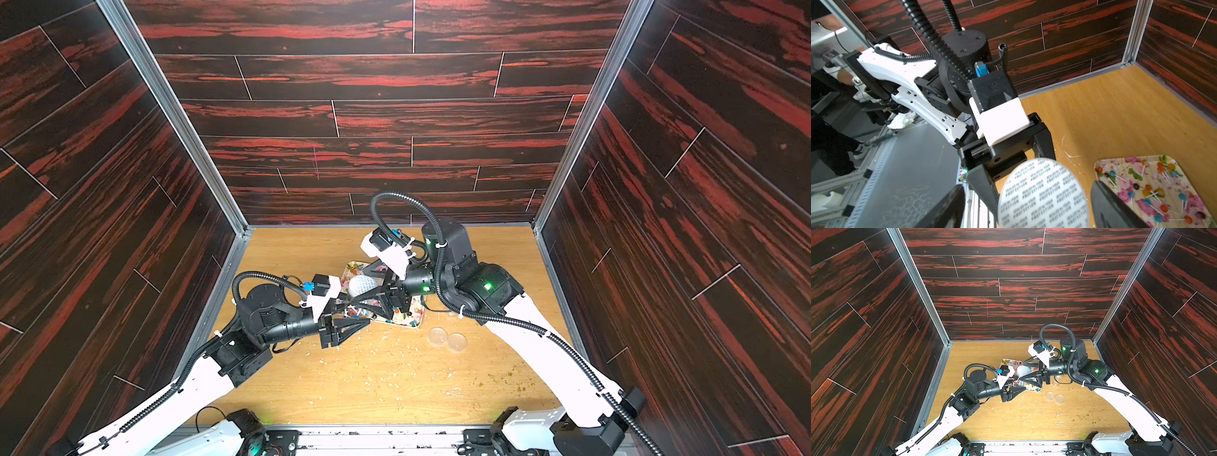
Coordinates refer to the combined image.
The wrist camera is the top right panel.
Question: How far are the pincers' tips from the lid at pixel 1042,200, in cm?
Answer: about 1 centimetre

